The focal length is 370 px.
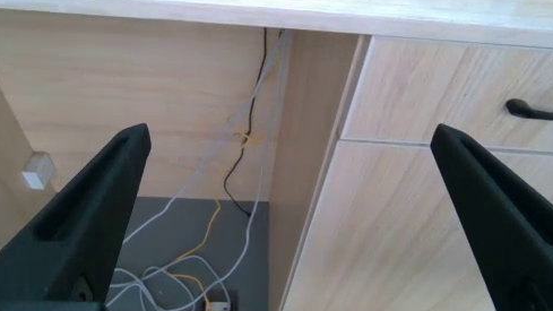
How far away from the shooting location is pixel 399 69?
0.37m

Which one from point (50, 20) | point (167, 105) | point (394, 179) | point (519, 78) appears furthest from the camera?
point (167, 105)

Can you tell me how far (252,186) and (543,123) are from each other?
89.9cm

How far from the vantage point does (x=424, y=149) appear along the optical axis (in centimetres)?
46.7

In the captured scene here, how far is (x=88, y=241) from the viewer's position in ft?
0.28

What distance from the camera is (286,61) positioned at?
0.86 meters

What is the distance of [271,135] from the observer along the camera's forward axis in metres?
1.06

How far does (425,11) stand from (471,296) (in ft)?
2.13

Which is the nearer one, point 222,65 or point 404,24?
point 404,24

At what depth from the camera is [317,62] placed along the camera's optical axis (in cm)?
54.8

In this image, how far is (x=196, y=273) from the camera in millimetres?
1123

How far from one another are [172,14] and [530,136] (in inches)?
16.66

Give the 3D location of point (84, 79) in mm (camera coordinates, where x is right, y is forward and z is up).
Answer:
(-487, 928, 191)

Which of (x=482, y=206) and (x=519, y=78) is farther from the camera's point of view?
(x=519, y=78)

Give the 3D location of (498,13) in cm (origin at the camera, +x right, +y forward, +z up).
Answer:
(20.0, 34.4, 12.9)

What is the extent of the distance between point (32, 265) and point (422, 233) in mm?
604

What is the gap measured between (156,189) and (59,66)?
1.680ft

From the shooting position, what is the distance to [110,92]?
95.6 centimetres

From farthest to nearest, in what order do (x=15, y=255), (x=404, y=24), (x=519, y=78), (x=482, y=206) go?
(x=519, y=78) > (x=404, y=24) > (x=482, y=206) > (x=15, y=255)

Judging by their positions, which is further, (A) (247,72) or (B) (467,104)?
(A) (247,72)

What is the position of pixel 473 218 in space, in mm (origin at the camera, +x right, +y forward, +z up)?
(57, 111, -18)

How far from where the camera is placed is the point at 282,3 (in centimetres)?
32.0

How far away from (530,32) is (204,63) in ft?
2.27
